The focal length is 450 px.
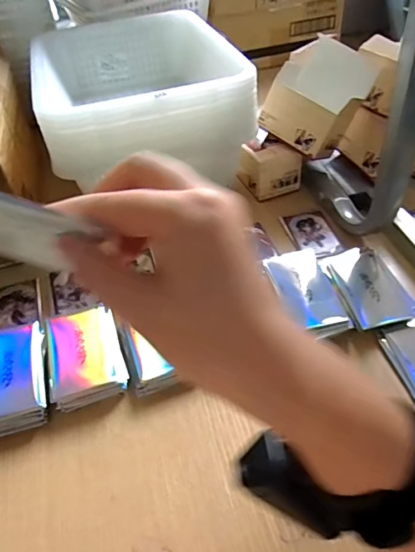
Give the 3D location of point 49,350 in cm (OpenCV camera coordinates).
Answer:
(-15.5, 7.4, 44.3)

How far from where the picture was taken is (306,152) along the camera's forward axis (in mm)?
590

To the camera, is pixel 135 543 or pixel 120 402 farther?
pixel 120 402

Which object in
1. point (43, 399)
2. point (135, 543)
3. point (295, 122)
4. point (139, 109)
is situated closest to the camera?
point (135, 543)

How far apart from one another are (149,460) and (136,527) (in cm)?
5.2

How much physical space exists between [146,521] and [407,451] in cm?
23.5

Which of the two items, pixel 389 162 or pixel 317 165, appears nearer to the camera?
pixel 389 162

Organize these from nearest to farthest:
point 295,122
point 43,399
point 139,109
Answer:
point 43,399 → point 139,109 → point 295,122

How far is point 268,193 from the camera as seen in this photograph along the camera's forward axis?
2.098 feet

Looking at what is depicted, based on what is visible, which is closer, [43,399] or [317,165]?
[43,399]

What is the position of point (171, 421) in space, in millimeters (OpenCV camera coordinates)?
(-33, 132, 407)

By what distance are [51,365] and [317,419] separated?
313 millimetres

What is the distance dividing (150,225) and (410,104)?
0.329 metres

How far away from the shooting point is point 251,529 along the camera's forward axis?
33.7cm

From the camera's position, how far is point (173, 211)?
0.173 meters

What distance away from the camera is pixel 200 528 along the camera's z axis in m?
0.342

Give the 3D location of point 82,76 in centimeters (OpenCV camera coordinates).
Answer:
(-21.5, -34.3, 76.9)

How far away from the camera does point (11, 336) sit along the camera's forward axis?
17.83 inches

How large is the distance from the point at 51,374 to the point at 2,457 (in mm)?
80

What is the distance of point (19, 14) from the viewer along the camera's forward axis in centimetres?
72.9

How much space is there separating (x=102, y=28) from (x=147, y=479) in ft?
2.267

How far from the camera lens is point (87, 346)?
440mm

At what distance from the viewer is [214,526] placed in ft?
1.120
